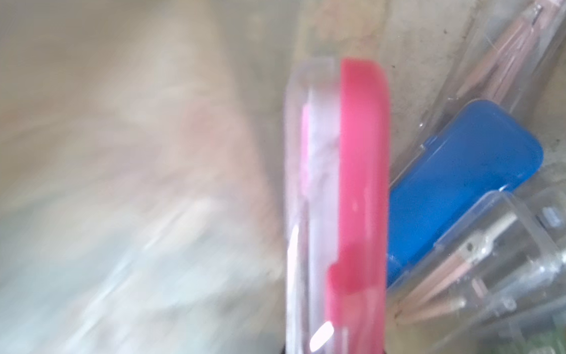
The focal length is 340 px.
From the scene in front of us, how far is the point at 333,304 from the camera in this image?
66 millimetres

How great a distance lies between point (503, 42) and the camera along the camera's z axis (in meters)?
0.172

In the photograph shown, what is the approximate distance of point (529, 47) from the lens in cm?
16.6

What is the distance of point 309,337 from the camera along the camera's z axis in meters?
0.068

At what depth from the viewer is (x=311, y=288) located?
66 millimetres

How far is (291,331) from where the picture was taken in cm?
7.2
